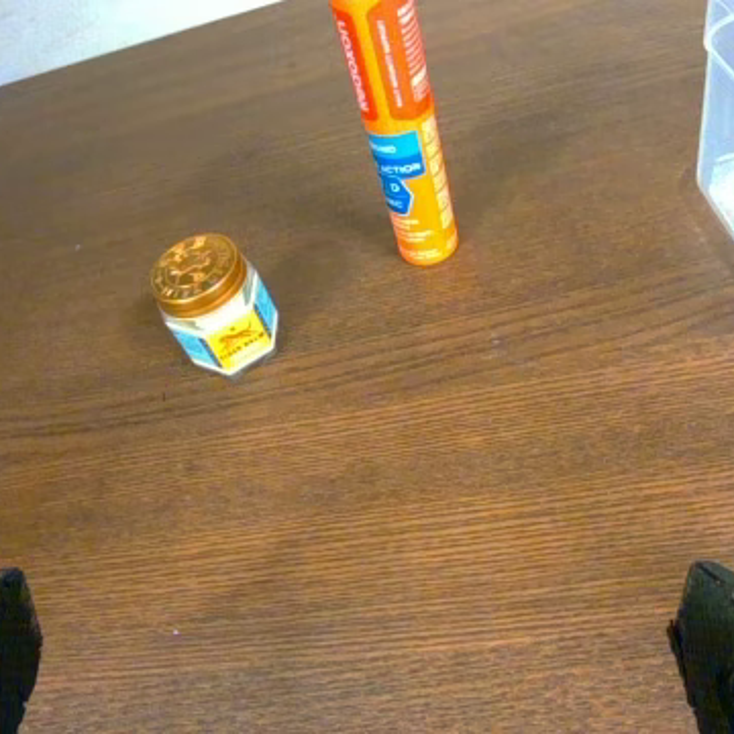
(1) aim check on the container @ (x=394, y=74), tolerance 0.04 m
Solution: No.
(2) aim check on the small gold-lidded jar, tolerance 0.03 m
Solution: No.
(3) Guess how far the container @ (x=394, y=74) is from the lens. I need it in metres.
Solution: 0.234 m.
